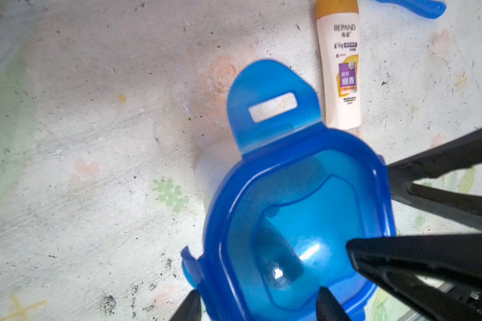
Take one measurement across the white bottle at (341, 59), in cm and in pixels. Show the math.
Actual span ≈ 3.4 cm
Opposite edges: (322, 61), (357, 59)
Span in the image = √((357 - 322)² + (61 - 59)²) = 35 px
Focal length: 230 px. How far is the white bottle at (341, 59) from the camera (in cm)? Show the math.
Distance from the camera = focal length · actual span / span in the image = 230 · 3.4 / 35 = 22.3 cm
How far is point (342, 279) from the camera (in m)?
0.108
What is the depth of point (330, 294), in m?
0.088
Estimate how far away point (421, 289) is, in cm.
8.1
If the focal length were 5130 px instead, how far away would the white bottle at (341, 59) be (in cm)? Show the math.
Distance from the camera = focal length · actual span / span in the image = 5130 · 3.4 / 35 = 498.3 cm
